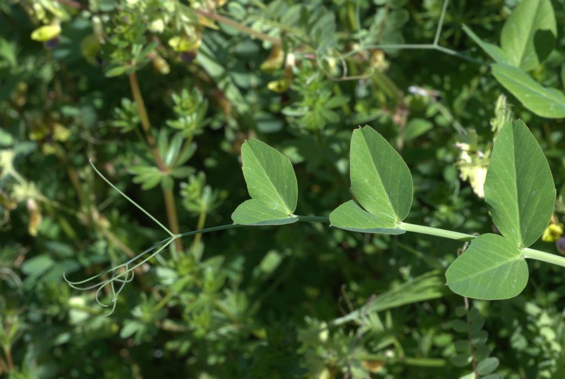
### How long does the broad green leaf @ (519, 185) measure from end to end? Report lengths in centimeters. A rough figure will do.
Approx. 4 cm.

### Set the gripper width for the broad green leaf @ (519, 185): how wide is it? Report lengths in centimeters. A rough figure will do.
Approx. 2 cm.

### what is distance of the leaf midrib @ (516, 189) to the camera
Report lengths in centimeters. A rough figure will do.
Approx. 28 cm.

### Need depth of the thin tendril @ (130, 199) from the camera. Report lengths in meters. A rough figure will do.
Approx. 0.29 m.

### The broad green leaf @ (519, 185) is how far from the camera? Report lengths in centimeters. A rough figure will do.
Approx. 28 cm.

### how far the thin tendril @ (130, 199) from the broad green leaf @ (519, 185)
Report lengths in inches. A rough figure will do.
Approx. 5 in.

